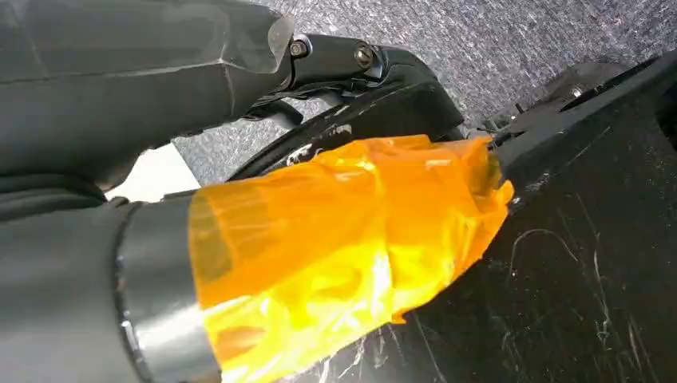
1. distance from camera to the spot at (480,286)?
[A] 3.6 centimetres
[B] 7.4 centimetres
A
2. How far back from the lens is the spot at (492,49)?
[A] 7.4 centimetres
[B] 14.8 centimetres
B
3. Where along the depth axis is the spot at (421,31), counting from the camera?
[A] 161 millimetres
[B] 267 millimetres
A
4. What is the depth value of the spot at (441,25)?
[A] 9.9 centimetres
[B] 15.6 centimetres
B
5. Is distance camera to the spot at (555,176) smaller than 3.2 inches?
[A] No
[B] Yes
B
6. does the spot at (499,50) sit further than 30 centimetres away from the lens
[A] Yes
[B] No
B
